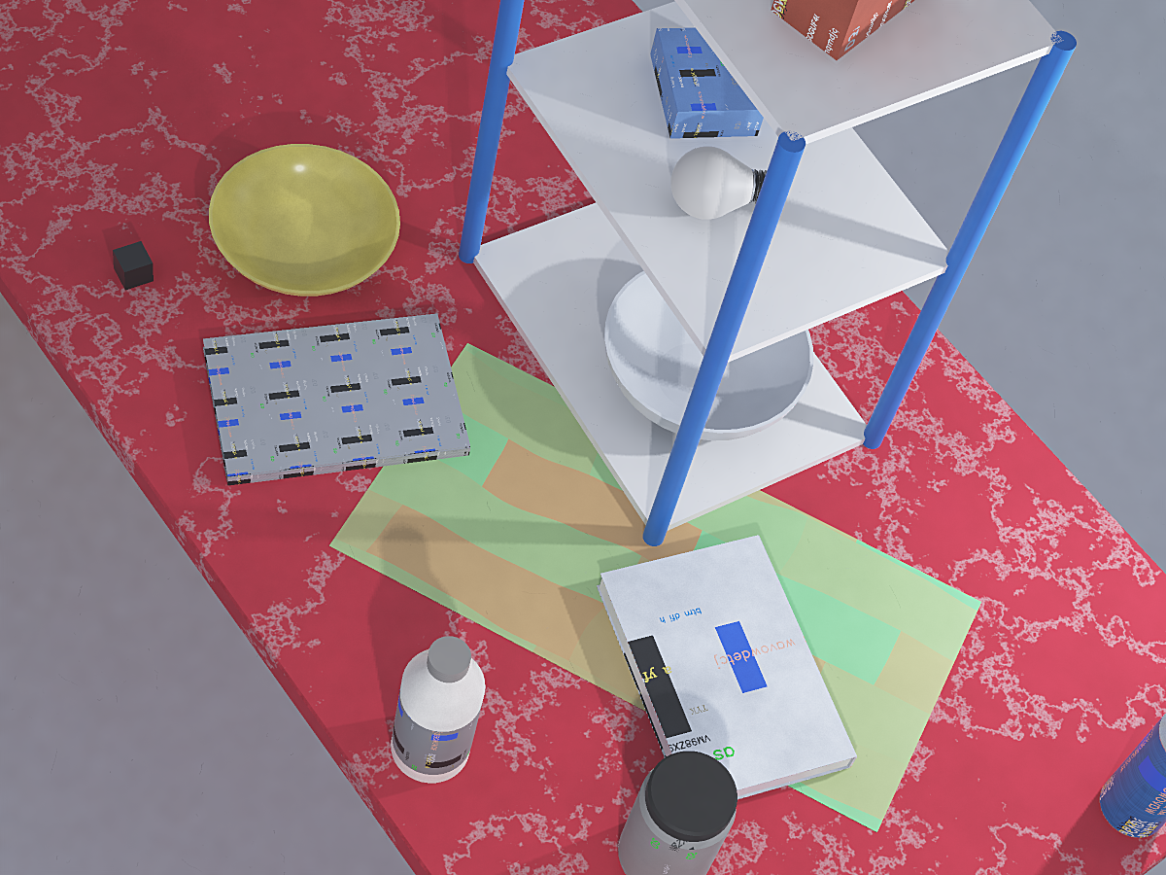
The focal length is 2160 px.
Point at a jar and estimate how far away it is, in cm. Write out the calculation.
Pixel: (679, 817)
Endpoints: (635, 801), (724, 839)
Apparent span = √((724 − 635)² + (839 − 801)²) = 97 px
True span ≈ 6.8 cm
Distance from the camera = focal length × true span ÷ apparent span = 2160 × 6.8 ÷ 97 = 151.4 cm
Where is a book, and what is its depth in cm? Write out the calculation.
Pixel: (726, 665)
Endpoints: (679, 554), (773, 789)
Apparent span = √((773 − 679)² + (789 − 554)²) = 253 px
True span ≈ 20.4 cm
Distance from the camera = focal length × true span ÷ apparent span = 2160 × 20.4 ÷ 253 = 174.2 cm
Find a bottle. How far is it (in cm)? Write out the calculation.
Pixel: (437, 712)
Endpoints: (398, 702), (478, 717)
Apparent span = √((478 − 398)² + (717 − 702)²) = 81 px
True span ≈ 5.8 cm
Distance from the camera = focal length × true span ÷ apparent span = 2160 × 5.8 ÷ 81 = 154.7 cm
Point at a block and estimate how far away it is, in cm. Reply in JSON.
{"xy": [133, 265], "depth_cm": 179.6}
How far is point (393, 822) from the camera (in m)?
1.59
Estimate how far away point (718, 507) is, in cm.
178.0
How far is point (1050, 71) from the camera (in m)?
1.45
